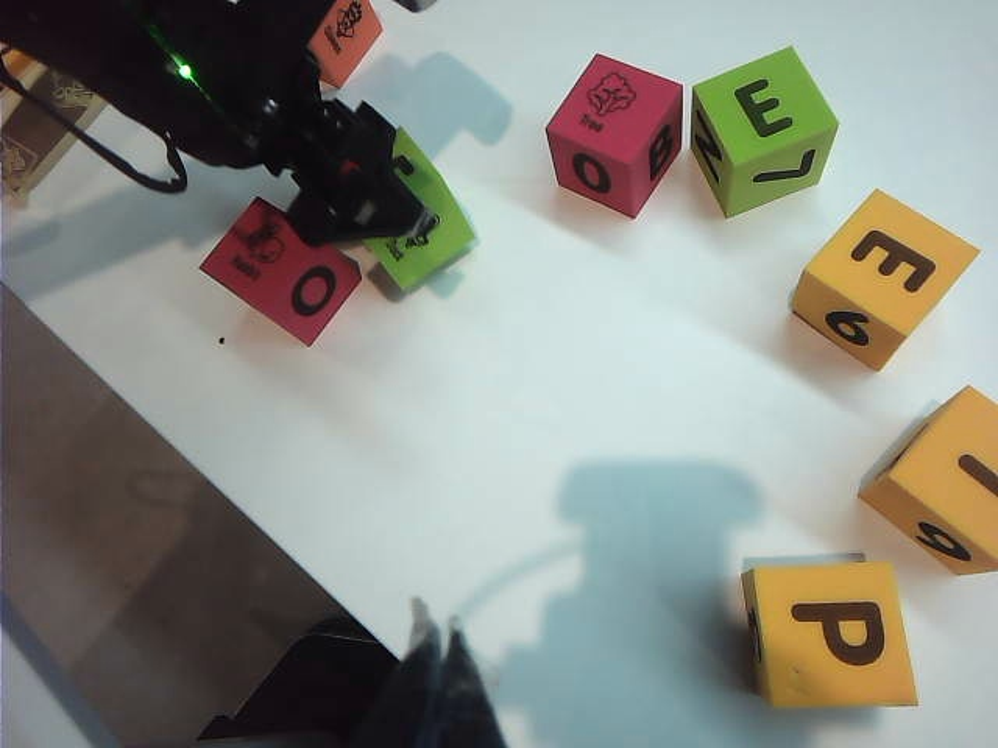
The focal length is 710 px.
With x increasing rightward, is the step dx from the image centre to the yellow cube seen at (889, 265) positive?
Yes

If the yellow cube seen at (889, 265) and the red block seen at (615, 133) traded places, would the red block seen at (615, 133) then be on the right or left of the yellow cube seen at (889, 265) in the photo?
Right

Which side edge of the image is the lime-green block seen at (764, 120) not close to, left or right?
Left

If the red block seen at (615, 133) were slid left in the camera's view with the gripper held still, would the two get closer?
Yes

